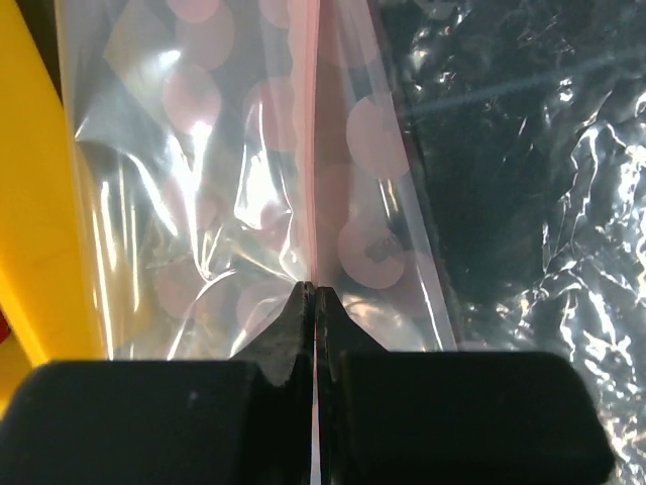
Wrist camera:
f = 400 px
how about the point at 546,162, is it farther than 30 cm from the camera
no
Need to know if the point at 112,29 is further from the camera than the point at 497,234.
yes
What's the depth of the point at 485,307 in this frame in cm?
13.8
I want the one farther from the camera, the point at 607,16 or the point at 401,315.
point at 401,315
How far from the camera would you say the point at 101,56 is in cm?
16.4
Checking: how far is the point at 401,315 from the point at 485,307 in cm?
3.0
